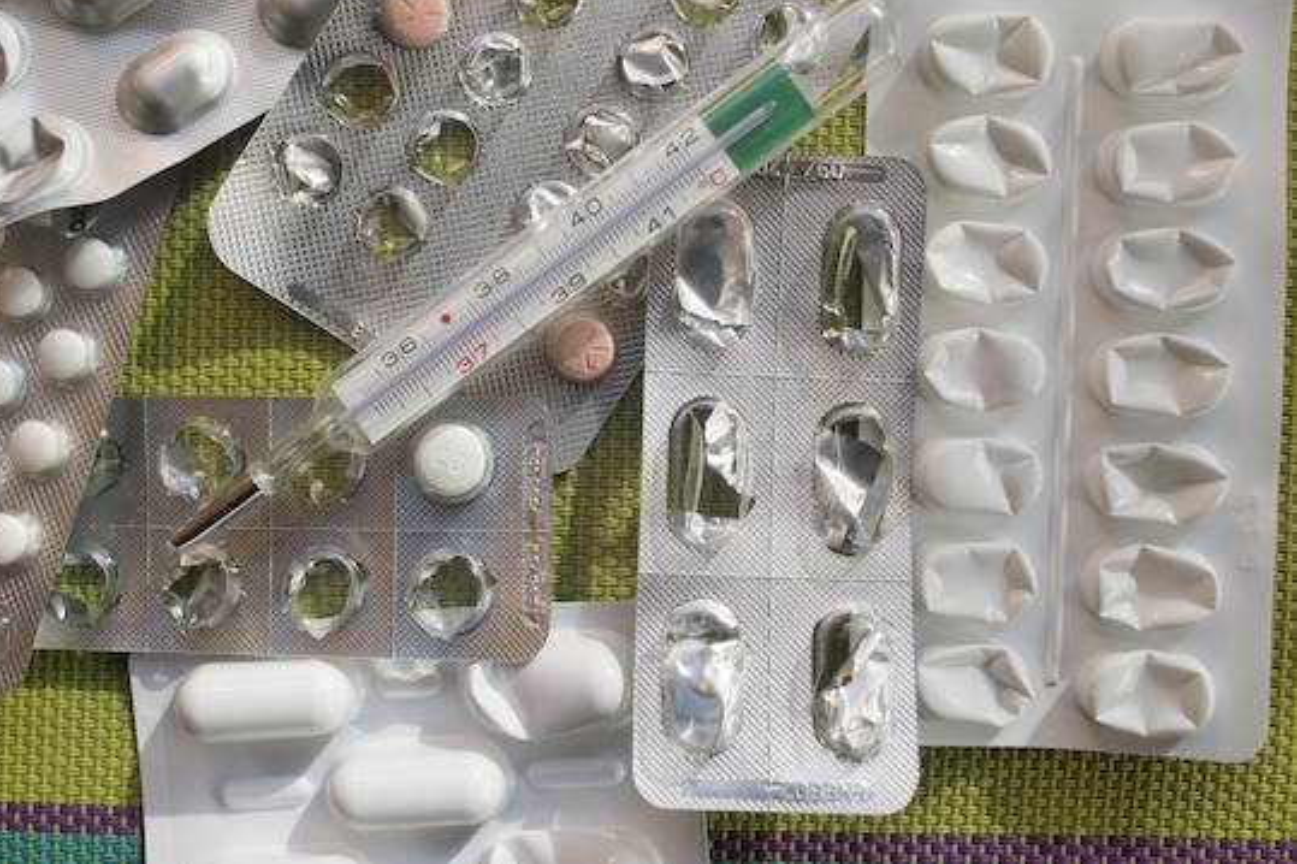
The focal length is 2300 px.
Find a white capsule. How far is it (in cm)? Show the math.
Position in the image: (265, 701)
Endpoints: (174, 703), (359, 696)
Size in pixels = √((359 − 174)² + (703 − 696)²) = 185 px
Physical size ≈ 2.5 cm
Distance from the camera = focal length × physical size / size in pixels = 2300 × 2.5 / 185 = 31.1 cm
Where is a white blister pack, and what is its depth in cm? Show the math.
Position in the image: (783, 499)
Endpoints: (764, 807), (802, 157)
Size in pixels = √((802 − 764)² + (807 − 157)²) = 651 px
Physical size ≈ 8.7 cm
Distance from the camera = focal length × physical size / size in pixels = 2300 × 8.7 / 651 = 30.7 cm
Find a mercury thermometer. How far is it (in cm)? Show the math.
Position in the image: (576, 246)
Endpoints: (179, 542), (886, 15)
Size in pixels = √((886 − 179)² + (542 − 15)²) = 882 px
Physical size ≈ 11.6 cm
Distance from the camera = focal length × physical size / size in pixels = 2300 × 11.6 / 882 = 30.2 cm
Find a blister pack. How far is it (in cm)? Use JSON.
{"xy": [1100, 328], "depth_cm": 31.6}
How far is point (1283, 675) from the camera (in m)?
0.317
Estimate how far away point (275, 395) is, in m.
0.319
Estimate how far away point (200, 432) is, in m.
0.318
